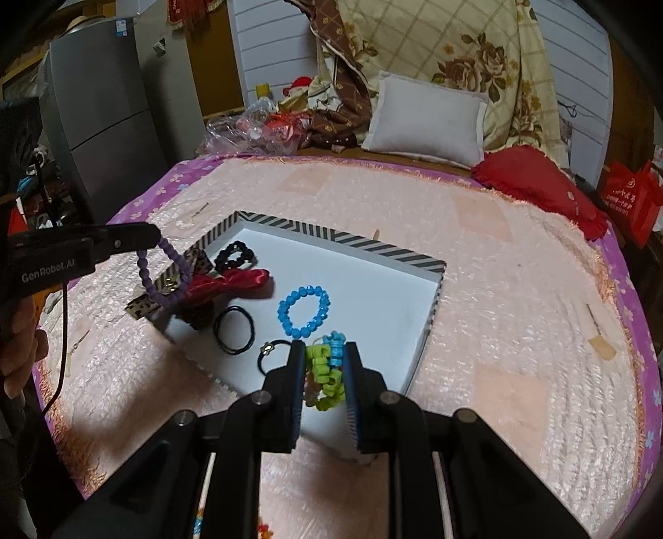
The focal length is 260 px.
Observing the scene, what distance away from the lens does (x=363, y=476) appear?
15.9cm

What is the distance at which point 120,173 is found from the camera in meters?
0.952

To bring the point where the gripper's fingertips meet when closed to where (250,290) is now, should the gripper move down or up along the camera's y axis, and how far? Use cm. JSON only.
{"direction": "up", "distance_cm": 2.7}

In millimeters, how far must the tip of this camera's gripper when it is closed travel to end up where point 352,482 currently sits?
129

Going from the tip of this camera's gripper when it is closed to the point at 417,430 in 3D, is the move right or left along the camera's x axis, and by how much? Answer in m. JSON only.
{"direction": "right", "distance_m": 0.026}

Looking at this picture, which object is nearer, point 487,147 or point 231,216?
point 231,216

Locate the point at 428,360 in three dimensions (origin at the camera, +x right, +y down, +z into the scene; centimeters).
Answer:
(10.6, 7.5, 22.5)

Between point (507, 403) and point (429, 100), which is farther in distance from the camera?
point (429, 100)

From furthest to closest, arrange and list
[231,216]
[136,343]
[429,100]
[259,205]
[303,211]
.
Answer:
1. [429,100]
2. [259,205]
3. [303,211]
4. [231,216]
5. [136,343]

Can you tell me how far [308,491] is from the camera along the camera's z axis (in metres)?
0.154

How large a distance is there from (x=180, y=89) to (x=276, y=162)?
48.41 inches

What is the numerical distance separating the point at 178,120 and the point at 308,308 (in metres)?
1.733

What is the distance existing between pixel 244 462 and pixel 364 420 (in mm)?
38

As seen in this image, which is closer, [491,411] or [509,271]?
[491,411]

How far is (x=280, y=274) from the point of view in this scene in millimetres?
326

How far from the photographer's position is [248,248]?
351mm

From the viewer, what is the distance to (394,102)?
0.698m

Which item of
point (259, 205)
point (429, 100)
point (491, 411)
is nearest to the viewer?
point (491, 411)

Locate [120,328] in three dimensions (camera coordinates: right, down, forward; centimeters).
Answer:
(-29.8, 6.7, 28.9)

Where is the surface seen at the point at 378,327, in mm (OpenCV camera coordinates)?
(60, 46, 256)

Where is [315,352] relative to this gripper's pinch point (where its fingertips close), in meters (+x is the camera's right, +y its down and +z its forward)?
(-0.004, -0.002, -0.007)

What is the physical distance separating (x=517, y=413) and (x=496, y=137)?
899 millimetres

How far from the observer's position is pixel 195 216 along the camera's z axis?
48.8cm

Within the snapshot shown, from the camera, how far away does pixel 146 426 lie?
193mm

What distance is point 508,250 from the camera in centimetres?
31.6

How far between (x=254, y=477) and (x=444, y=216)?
0.443 meters

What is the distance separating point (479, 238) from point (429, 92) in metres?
0.693
